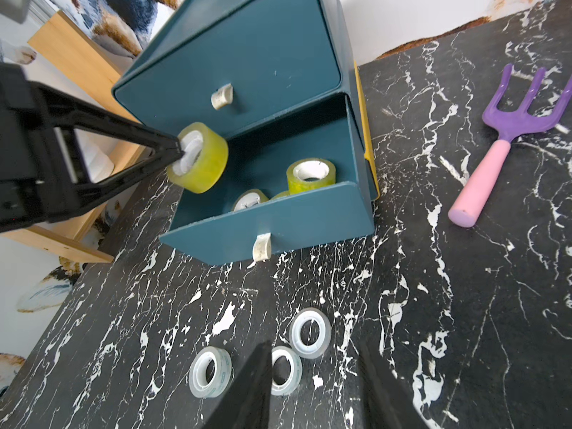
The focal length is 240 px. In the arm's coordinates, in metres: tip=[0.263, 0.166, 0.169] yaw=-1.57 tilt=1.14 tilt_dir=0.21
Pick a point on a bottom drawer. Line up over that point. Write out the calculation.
Bottom drawer: pixel (326, 215)
Where the gripper would land: (390, 383)
Offset right in the picture ~ -0.010 m
Offset up in the picture ~ 0.093 m
Picture right, in the arm's axes = (cos(yaw), sin(yaw)) = (cos(-1.57), sin(-1.57)) = (0.001, -1.000)
Picture up, in the arm's axes = (-sin(yaw), cos(yaw)) = (1.000, 0.001)
Move = offset right * picture right + offset up * picture up = -0.010 * (0.001, -1.000) + 0.093 * (1.000, 0.001) = (0.093, 0.010) m
New position = tip + move = (0.263, 0.166) + (0.093, 0.010) = (0.356, 0.176) m
Distance to move = sqrt(0.093**2 + 0.010**2) = 0.094 m
Lined up to begin with (within 0.02 m)? 0.094 >= 0.02, so no
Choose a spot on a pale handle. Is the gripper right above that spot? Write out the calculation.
Pale handle: pixel (467, 207)
Where the gripper would land: (390, 383)
Offset right in the picture ~ 0.102 m
Offset up in the picture ~ 0.131 m
Picture right, in the arm's axes = (cos(yaw), sin(yaw)) = (cos(-1.57), sin(-1.57)) = (0.001, -1.000)
Picture up, in the arm's axes = (-sin(yaw), cos(yaw)) = (1.000, 0.001)
Move = offset right * picture right + offset up * picture up = 0.102 * (0.001, -1.000) + 0.131 * (1.000, 0.001) = (0.131, -0.102) m
New position = tip + move = (0.263, 0.166) + (0.131, -0.102) = (0.394, 0.064) m
Distance to move = sqrt(0.131**2 + (-0.102)**2) = 0.166 m
Lined up (within 0.02 m)? 0.166 >= 0.02, so no
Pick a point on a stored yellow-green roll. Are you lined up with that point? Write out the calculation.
Stored yellow-green roll: pixel (195, 172)
Where the gripper would land: (390, 383)
Offset right in the picture ~ -0.103 m
Offset up in the picture ~ 0.127 m
Picture right, in the arm's axes = (cos(yaw), sin(yaw)) = (cos(-1.57), sin(-1.57)) = (0.001, -1.000)
Picture up, in the arm's axes = (-sin(yaw), cos(yaw)) = (1.000, 0.001)
Move = offset right * picture right + offset up * picture up = -0.103 * (0.001, -1.000) + 0.127 * (1.000, 0.001) = (0.127, 0.103) m
New position = tip + move = (0.263, 0.166) + (0.127, 0.103) = (0.390, 0.269) m
Distance to move = sqrt(0.127**2 + 0.103**2) = 0.164 m
Lined up (within 0.02 m)? 0.164 >= 0.02, so no
